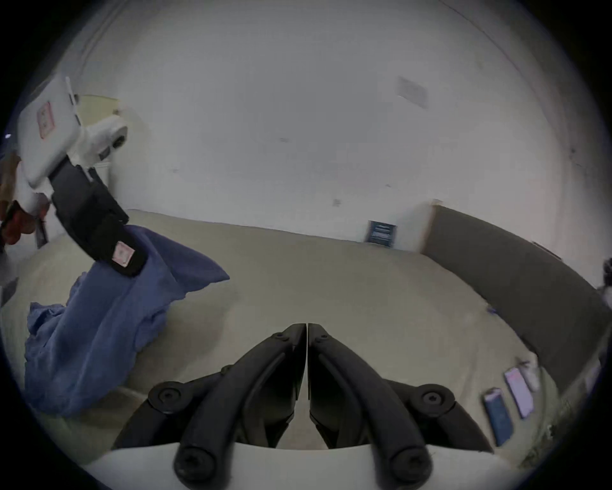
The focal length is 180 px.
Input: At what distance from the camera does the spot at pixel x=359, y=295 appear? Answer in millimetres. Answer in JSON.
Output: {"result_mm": 469}
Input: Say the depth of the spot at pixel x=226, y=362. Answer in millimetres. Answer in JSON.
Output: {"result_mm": 228}
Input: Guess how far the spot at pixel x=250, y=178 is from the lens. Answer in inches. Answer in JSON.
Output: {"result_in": 34.1}
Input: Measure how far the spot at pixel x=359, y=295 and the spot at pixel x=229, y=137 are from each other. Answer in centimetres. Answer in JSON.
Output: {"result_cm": 94.1}
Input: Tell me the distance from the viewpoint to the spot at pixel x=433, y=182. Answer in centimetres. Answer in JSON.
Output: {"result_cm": 90.7}
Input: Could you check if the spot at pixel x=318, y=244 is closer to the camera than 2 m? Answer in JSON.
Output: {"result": true}
